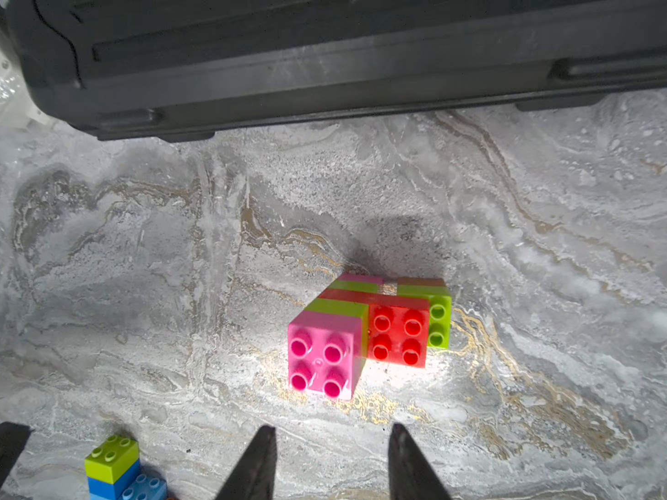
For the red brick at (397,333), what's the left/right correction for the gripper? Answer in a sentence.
The left-right offset of the red brick at (397,333) with respect to the end effector is 3.3cm to the right.
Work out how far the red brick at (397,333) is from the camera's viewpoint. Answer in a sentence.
The picture puts the red brick at (397,333) at a depth of 16.7cm.
